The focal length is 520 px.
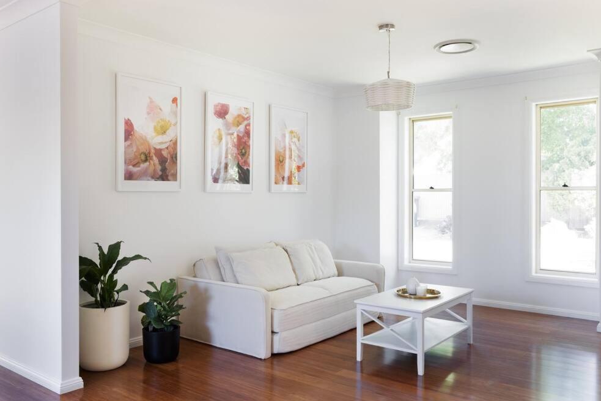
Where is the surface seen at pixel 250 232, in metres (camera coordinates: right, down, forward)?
(-0.52, 0.33, 5.31)

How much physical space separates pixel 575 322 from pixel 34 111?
16.7ft

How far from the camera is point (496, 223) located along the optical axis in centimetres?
575

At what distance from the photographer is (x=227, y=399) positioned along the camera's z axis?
3170 mm

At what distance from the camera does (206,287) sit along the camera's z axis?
169 inches

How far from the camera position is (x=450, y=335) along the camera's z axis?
4.00 meters

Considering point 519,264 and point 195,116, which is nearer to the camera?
point 195,116

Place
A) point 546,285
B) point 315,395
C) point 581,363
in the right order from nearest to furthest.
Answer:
point 315,395 → point 581,363 → point 546,285

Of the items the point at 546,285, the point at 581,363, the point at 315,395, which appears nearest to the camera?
the point at 315,395

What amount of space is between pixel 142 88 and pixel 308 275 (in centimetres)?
230

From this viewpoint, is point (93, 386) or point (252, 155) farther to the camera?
point (252, 155)

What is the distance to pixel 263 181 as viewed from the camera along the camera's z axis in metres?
5.51

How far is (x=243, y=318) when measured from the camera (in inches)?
159

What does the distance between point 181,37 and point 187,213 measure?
5.01 feet

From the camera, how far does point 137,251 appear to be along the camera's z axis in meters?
4.30

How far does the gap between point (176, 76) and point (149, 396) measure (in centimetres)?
269

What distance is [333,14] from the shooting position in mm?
3723

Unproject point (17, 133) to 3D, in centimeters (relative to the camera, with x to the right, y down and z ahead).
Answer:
(-200, -47, 365)

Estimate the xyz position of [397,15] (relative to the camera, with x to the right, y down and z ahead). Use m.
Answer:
(0.71, -1.34, 3.74)

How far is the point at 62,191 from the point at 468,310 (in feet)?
10.7

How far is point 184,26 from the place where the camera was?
401cm

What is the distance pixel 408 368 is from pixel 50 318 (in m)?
2.48

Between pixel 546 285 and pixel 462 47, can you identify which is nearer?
pixel 462 47
